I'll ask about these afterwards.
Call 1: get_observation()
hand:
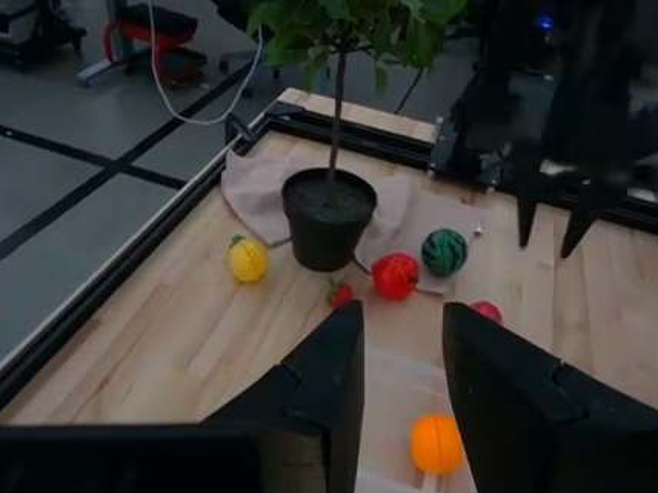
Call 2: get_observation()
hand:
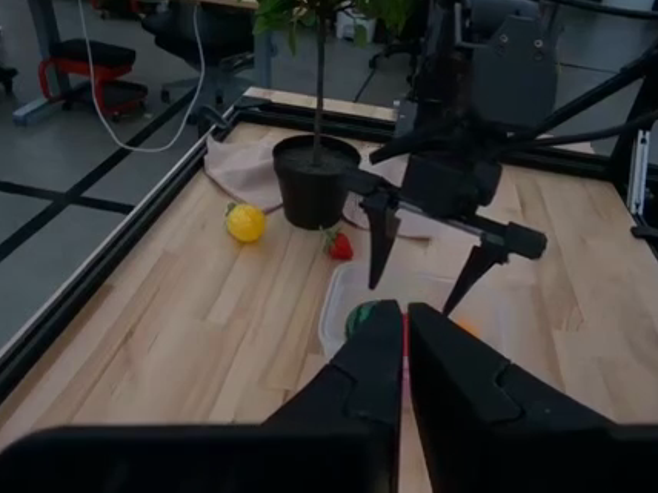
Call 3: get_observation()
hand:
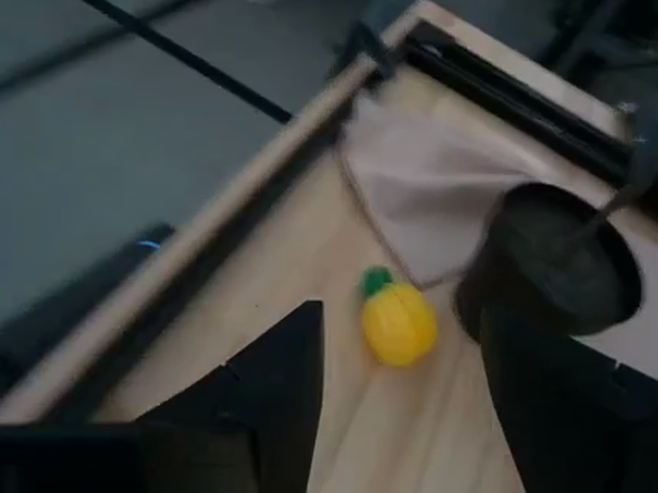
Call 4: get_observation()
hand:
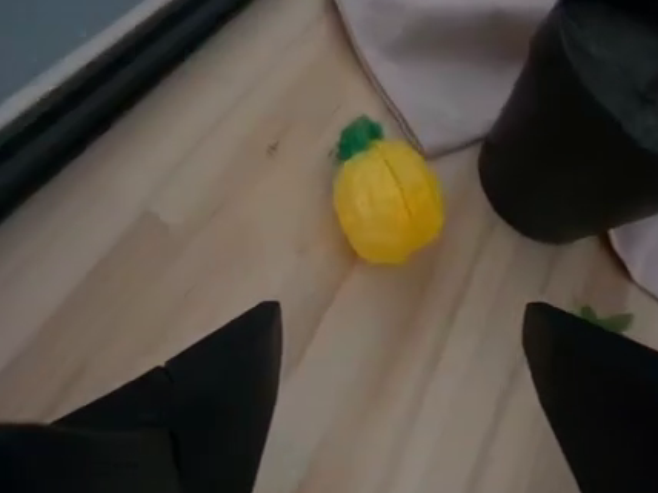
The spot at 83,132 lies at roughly 22.3 cm from the camera.
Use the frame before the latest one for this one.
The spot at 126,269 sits 35.7 cm from the camera.
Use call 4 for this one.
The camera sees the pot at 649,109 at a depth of 20.9 cm.
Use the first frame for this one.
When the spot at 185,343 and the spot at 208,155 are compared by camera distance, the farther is the spot at 208,155.
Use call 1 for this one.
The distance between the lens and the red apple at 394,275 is 61.1 cm.
